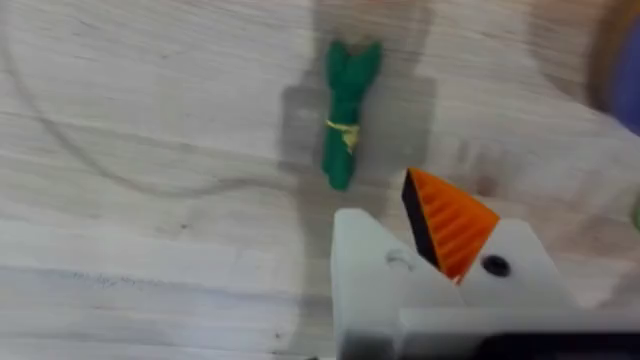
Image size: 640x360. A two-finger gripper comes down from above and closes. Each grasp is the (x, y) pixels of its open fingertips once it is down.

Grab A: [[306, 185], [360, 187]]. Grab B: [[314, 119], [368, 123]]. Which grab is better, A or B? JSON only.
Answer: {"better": "B", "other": "off_balance"}

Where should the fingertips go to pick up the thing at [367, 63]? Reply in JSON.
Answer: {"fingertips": [[311, 116], [371, 120]]}

